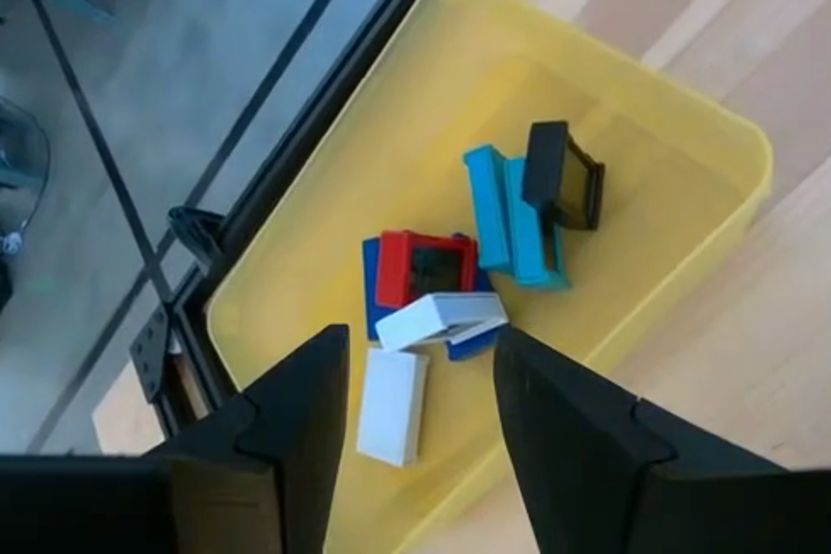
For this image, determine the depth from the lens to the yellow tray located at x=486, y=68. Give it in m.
0.330 m
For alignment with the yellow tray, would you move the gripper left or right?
right
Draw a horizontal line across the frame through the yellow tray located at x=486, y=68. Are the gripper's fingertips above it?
no
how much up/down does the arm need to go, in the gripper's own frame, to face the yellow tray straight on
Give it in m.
up: 0.047 m
